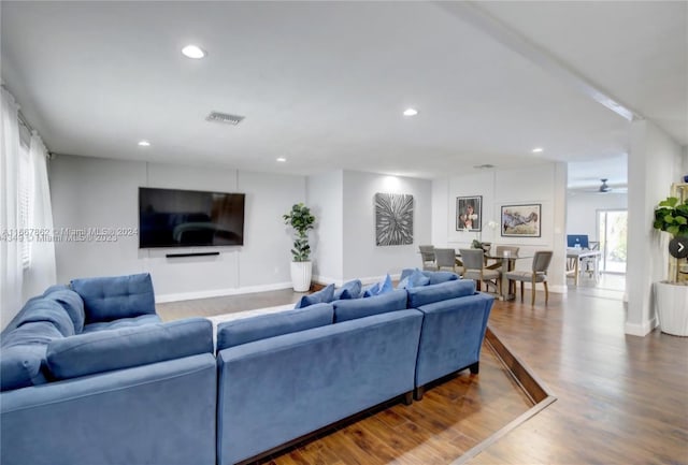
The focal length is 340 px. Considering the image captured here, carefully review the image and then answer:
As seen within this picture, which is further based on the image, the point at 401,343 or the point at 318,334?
the point at 401,343

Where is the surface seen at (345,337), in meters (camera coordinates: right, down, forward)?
(0.01, 0.66, 2.15)

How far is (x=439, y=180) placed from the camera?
8680 millimetres

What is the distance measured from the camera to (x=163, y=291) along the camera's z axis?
6.21 m

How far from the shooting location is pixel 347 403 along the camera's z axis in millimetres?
2248

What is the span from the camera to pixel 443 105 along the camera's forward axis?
3348 millimetres

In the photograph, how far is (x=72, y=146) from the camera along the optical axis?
4.91 meters

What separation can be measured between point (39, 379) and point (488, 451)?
2288 mm

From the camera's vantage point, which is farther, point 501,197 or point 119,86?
point 501,197

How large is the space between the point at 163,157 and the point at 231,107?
292cm

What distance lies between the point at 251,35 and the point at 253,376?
6.56 feet

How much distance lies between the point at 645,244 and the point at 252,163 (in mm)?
5833

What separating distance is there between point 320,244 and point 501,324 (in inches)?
165

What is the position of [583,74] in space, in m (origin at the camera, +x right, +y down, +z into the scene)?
(1.91, -1.26, 2.75)

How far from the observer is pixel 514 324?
443 centimetres

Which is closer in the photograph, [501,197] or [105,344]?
[105,344]

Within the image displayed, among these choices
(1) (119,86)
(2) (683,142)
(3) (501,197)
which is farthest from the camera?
(3) (501,197)

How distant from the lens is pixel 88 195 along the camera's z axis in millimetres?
5559

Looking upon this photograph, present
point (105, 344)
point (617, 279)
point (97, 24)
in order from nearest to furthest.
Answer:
point (105, 344)
point (97, 24)
point (617, 279)

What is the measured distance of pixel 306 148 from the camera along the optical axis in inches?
204

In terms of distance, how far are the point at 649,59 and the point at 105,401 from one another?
156 inches

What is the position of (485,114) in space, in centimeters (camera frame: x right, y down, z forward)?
(149, -124, 362)

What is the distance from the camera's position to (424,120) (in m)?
3.81
